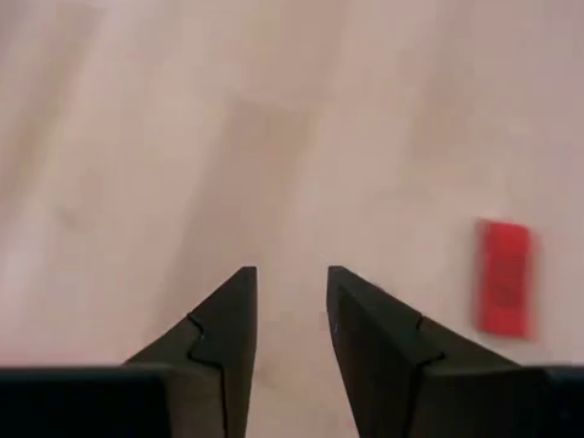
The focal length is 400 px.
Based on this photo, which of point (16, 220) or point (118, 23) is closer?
point (16, 220)

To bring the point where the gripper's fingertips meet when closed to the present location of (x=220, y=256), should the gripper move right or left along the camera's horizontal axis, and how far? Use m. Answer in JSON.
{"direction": "left", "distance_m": 0.036}

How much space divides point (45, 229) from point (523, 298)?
0.768 feet

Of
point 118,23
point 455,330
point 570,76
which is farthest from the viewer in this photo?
point 118,23

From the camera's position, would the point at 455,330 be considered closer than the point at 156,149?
Yes

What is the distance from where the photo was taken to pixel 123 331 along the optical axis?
18.7 cm

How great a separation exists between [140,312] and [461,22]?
22.1 centimetres

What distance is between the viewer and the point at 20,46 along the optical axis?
23.2cm

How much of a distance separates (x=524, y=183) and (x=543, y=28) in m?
0.084

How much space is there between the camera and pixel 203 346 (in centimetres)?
6.2

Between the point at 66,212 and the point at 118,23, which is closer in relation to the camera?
the point at 66,212

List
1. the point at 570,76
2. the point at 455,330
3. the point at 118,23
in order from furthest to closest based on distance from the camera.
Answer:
the point at 118,23, the point at 570,76, the point at 455,330

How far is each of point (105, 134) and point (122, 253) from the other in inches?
2.74

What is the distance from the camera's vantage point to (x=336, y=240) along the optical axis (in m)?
0.191

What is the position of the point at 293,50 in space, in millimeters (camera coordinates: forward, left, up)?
(216, 0, 92)

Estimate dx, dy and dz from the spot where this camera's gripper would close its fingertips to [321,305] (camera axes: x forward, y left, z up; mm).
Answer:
(74, -12, -22)

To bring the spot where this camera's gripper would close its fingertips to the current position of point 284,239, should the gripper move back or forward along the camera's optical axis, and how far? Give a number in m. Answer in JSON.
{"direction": "forward", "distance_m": 0.083}

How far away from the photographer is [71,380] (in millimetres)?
32

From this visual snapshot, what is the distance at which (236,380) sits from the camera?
0.221 ft

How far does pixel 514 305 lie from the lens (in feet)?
0.570

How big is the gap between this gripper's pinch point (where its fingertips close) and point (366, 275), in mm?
83

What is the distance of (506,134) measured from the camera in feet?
0.649

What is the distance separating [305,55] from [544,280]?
0.158 metres

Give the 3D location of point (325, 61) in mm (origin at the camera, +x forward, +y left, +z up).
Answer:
(214, -17, 84)

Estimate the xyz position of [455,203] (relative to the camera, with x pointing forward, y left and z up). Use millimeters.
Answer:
(191, -76, 7)

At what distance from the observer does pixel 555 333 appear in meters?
0.176

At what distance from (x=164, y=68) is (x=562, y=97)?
0.205 meters
